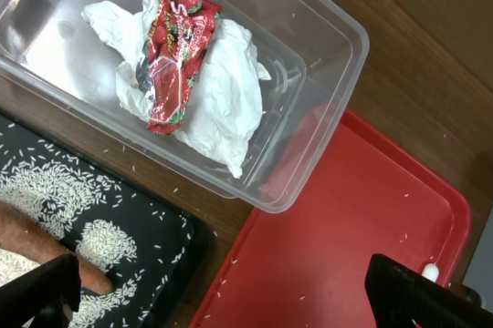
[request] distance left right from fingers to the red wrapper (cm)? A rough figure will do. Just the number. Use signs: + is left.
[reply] 5
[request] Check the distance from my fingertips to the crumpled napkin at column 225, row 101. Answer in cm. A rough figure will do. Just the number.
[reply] 23
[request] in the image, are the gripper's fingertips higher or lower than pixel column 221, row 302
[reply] higher
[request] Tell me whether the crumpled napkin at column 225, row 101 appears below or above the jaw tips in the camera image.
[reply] above
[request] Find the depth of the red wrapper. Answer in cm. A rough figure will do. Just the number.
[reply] 28
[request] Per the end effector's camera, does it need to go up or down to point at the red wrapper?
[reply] up
